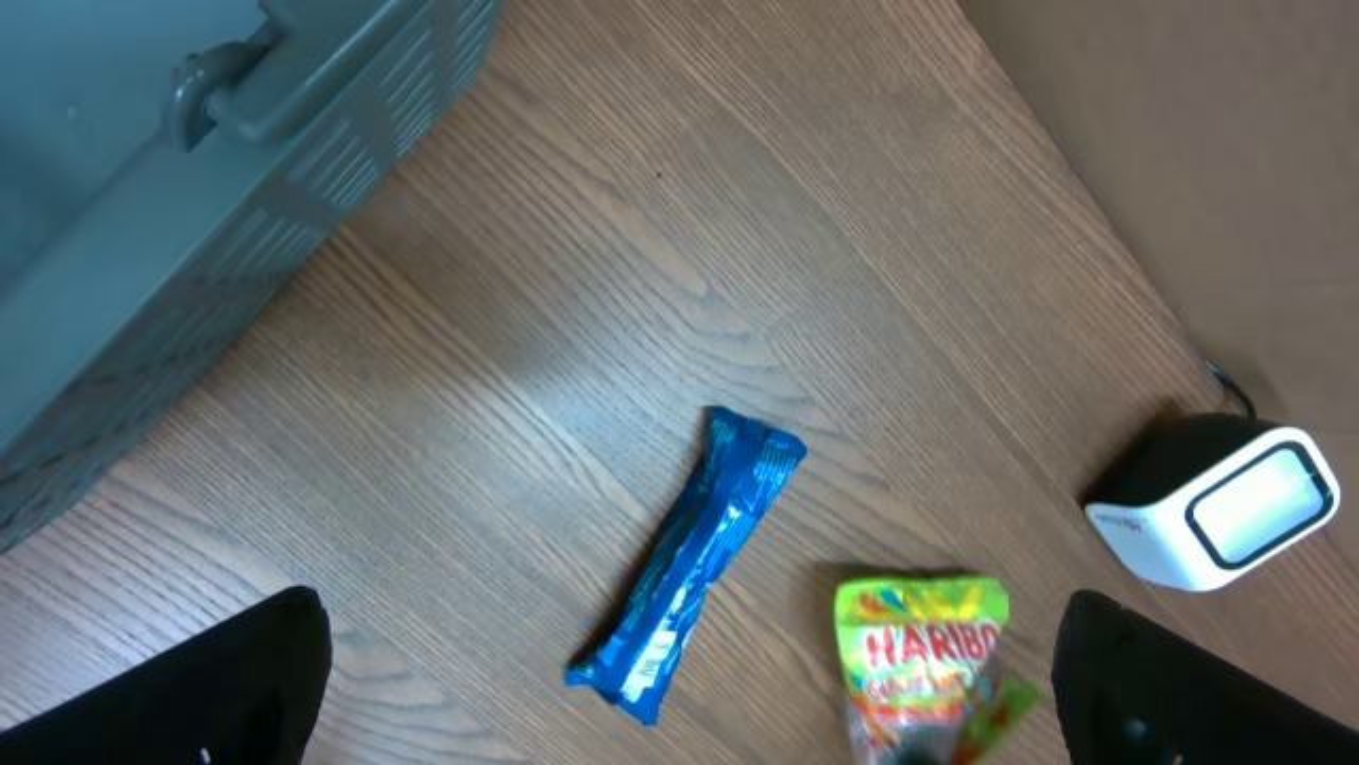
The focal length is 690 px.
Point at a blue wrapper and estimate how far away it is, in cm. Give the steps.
Position in the image: (752, 455)
Endpoints: (609, 703), (761, 425)
Size in the image = sqrt((761 - 609)**2 + (703 - 425)**2) = 317 px
True size ~ 18.5 cm
Depth = focal length * true size / size in the image = 690 * 18.5 / 317 = 40.3 cm
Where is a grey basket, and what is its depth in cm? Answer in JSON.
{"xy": [149, 268], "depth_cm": 16.2}
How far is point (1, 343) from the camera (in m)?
0.153
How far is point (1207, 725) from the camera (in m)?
0.065
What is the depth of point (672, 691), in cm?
44.2
